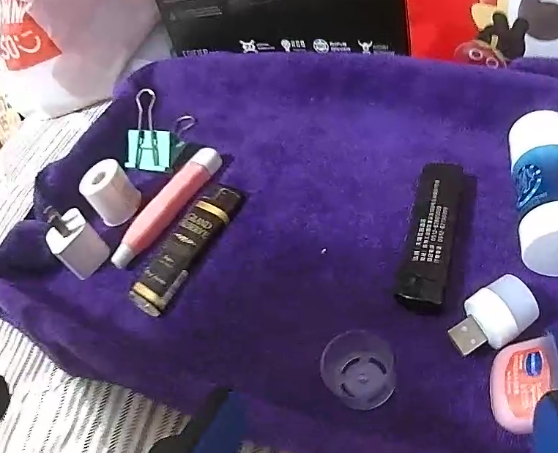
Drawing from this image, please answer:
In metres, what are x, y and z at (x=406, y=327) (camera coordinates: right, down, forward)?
(0.052, 0.041, 0.176)

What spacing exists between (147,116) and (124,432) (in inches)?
8.75

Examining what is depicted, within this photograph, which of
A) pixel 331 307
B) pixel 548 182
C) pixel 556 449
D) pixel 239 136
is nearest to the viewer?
pixel 556 449

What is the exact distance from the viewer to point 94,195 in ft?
0.841

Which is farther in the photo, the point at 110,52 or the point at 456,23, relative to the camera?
the point at 110,52

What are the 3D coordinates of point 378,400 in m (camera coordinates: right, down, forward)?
(0.037, 0.067, 0.161)

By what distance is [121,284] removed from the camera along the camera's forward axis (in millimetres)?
243

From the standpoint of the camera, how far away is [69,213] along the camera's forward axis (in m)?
0.255

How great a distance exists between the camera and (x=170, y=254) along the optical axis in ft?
0.755

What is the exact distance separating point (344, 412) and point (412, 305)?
2.04 inches

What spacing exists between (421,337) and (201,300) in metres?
0.107

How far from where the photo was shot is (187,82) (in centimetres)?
31.9

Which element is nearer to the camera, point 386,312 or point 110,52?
point 386,312

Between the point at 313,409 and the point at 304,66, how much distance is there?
0.662ft

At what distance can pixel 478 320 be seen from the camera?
15.2 cm

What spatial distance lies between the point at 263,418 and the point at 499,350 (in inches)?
3.70

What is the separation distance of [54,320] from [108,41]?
26.0 cm

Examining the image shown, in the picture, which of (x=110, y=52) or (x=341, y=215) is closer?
(x=341, y=215)

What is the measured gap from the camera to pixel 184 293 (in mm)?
224

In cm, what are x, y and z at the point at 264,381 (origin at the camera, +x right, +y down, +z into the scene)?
(-0.8, 6.4, 18.2)

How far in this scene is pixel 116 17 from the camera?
343 millimetres

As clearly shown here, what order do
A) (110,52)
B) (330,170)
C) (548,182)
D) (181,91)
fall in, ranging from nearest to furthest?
(548,182)
(330,170)
(181,91)
(110,52)

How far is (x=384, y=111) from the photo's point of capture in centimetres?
25.6
